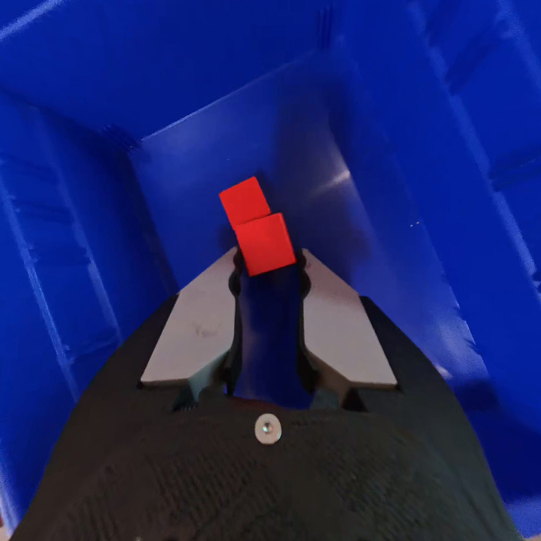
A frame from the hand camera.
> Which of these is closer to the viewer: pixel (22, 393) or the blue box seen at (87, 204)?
Pixel (22, 393).
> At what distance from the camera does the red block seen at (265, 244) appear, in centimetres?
~12.9 centimetres.
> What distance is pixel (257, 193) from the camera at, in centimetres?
~13.3 centimetres.
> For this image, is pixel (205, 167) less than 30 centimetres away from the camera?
Yes.
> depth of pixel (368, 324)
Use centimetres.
~8.1 centimetres.
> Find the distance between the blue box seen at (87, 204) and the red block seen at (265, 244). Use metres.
~0.108 metres.
